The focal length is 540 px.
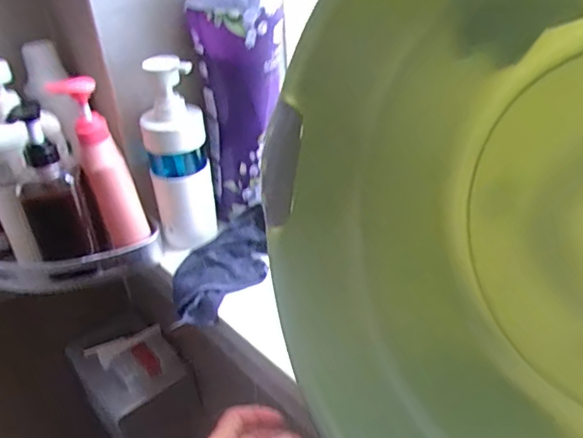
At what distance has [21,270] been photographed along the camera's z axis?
0.618 meters

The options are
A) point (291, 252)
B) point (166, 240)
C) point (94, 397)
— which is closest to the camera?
point (291, 252)

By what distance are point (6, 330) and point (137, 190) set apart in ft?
1.051

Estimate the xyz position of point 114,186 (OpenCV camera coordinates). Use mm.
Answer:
(-215, -39, 648)

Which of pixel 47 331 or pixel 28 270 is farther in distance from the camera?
pixel 47 331

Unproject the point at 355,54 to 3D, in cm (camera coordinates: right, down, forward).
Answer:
(4.9, -12.7, 41.2)

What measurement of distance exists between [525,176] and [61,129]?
52.8 centimetres

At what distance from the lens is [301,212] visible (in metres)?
0.516

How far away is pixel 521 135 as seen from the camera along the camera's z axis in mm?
483

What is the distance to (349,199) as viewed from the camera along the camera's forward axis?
527 millimetres

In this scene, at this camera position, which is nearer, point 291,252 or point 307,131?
point 307,131

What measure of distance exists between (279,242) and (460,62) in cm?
23.2

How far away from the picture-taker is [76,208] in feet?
2.021

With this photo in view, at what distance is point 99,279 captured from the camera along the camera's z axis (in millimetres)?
651

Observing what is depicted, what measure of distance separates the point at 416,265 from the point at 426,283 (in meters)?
0.033

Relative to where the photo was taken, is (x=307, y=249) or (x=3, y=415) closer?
(x=307, y=249)

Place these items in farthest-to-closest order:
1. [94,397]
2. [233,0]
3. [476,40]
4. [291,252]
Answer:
1. [94,397]
2. [233,0]
3. [291,252]
4. [476,40]

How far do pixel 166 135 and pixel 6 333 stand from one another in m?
0.421

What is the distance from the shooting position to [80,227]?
64.5 cm

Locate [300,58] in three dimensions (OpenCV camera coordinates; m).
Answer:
(0.007, -0.128, 0.428)

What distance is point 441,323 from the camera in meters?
0.661

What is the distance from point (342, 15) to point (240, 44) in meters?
0.257

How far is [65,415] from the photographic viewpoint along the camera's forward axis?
35.21 inches
